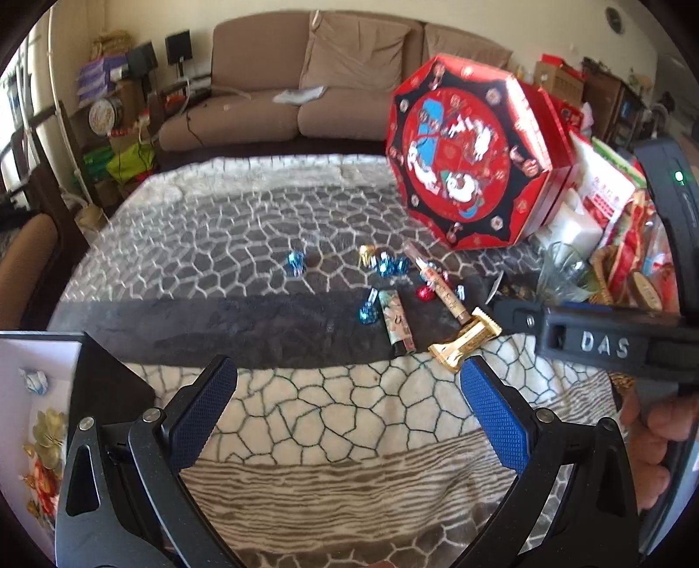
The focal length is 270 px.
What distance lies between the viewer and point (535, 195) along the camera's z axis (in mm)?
220

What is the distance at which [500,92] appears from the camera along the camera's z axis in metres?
0.194

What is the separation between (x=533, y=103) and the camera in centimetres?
18.5

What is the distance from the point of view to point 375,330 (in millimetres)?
279

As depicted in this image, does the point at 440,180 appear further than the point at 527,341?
Yes

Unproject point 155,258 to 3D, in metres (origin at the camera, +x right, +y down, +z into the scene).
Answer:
(-0.290, -0.034, 0.331)

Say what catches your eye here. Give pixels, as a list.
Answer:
- white container (39, 420)

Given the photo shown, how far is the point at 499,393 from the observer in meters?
0.078

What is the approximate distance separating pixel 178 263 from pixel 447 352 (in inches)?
14.22

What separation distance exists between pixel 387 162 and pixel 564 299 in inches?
17.20

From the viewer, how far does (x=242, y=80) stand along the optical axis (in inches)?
42.14

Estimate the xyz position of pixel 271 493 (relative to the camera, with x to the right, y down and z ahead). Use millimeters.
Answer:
(-64, 178, 167)

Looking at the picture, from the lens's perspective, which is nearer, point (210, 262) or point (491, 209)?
point (491, 209)

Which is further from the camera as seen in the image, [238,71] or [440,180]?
[238,71]

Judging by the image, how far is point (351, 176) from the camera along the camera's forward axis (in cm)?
48.9

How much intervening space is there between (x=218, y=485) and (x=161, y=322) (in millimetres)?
197

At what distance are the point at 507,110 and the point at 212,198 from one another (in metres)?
0.471

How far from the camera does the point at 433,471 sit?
17.8cm
